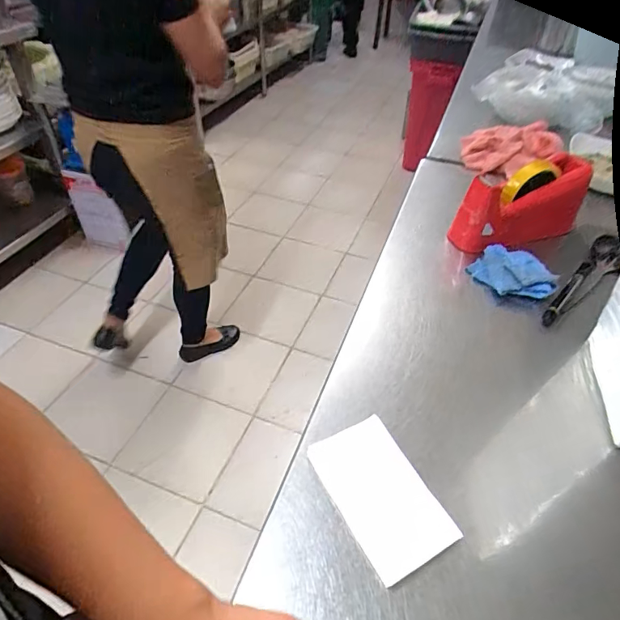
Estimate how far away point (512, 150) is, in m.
0.820
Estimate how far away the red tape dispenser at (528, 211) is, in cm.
66.9
